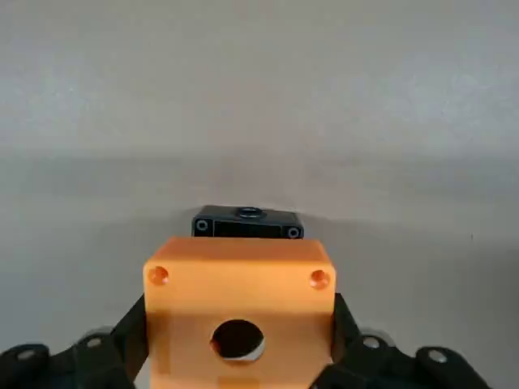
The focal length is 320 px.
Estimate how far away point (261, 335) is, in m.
0.15
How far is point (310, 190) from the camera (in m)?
0.22
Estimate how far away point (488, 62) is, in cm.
20.7
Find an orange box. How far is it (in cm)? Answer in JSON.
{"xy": [204, 283], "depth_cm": 12.5}
